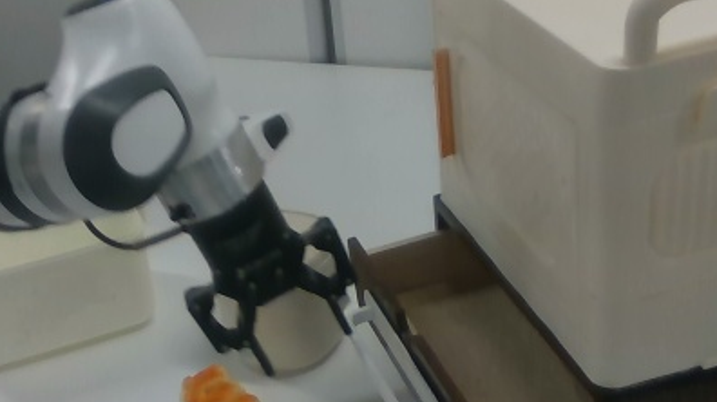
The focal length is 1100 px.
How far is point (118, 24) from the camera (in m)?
0.76
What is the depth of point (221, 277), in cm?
90.5
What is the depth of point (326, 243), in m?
0.91
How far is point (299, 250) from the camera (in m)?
0.91
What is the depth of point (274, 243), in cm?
87.8
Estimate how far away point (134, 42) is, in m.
0.77
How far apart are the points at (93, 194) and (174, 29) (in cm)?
14.2
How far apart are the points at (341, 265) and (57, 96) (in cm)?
28.9
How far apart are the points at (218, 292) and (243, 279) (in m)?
0.02
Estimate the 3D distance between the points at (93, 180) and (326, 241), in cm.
24.2
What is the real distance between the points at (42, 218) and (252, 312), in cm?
20.9
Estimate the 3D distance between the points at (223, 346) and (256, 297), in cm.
5.5
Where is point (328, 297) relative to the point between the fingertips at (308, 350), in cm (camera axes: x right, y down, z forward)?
1.7, -4.6, -3.5
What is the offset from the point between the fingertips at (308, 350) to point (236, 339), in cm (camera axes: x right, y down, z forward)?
-6.2, -1.0, -2.9
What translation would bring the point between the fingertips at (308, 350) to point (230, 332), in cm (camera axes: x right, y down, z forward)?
-6.7, -1.6, -2.2
